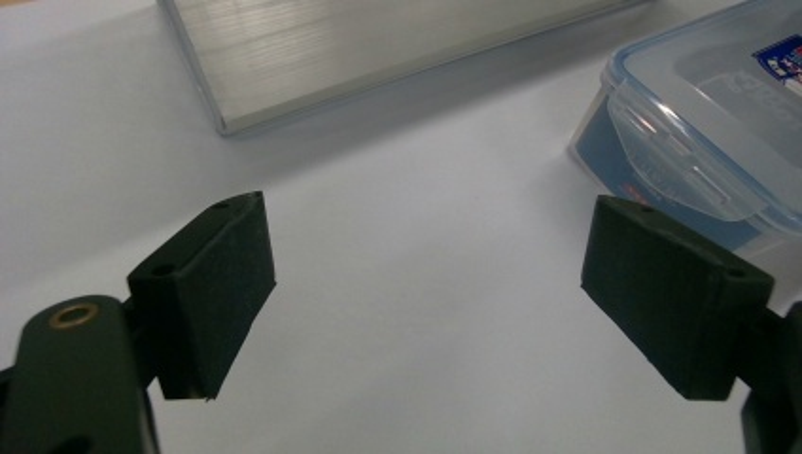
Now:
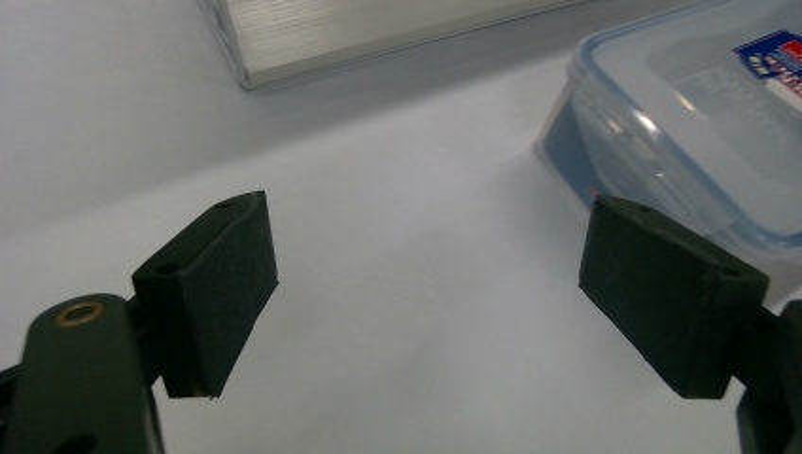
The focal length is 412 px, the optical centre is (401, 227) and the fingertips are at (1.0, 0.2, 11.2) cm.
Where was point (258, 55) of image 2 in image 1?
[234, 103]
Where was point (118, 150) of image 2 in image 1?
[102, 202]
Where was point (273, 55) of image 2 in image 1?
[250, 101]
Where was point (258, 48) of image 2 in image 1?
[234, 95]
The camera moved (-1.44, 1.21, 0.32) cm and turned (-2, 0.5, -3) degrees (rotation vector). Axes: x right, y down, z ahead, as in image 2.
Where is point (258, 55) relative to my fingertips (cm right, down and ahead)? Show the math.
Same point in image 1: (234, 103)
Lens distortion: small
With the camera's turn undone = (234, 103) rotated by (2, -0.5, 3) degrees = (235, 78)
Parallax in x = 235 - 258 = -23 px
Pixels from centre = 235 - 401 = -166 px
Depth = (focal length * move right - pixels from centre * move ahead) / parallax = (412 * (-1.44) - (-166) * 0.32) / (-23) = (-593.28 - (-53.12)) / (-23) = -540.16 / (-23) = 23.5 cm
Right of the camera = (x - centre x) * depth / focal length = (258 - 401) * 23.5 / 412 = -8.2 cm
Down from the camera = (y - centre y) * depth / focal length = (55 - 227) * 23.5 / 412 = -9.8 cm
From the fingertips = (right, down, depth) - fingertips = (-8.2, -9.8, 23.5) - (1.0, 0.2, 11.2) = (-9.2, -10.0, 12.3) cm
Would closing now pinch that exact spot? no
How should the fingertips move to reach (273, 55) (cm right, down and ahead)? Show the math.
Same point in image 1: (250, 101)
Lens distortion: small
With the camera's turn undone = (250, 101) rotated by (2, -0.5, 3) degrees = (251, 77)
Parallax in x = 251 - 273 = -22 px
Pixels from centre = 251 - 401 = -150 px
Depth = (focal length * move right - pixels from centre * move ahead) / parallax = (412 * (-1.44) - (-150) * 0.32) / (-22) = (-593.28 - (-48)) / (-22) = -545.28 / (-22) = 24.8 cm
Right of the camera = (x - centre x) * depth / focal length = (273 - 401) * 24.8 / 412 = -7.7 cm
Down from the camera = (y - centre y) * depth / focal length = (55 - 227) * 24.8 / 412 = -10.4 cm
From the fingertips = (right, down, depth) - fingertips = (-7.7, -10.4, 24.8) - (1.0, 0.2, 11.2) = (-8.7, -10.6, 13.6) cm
Would closing now pinch that exact spot? no
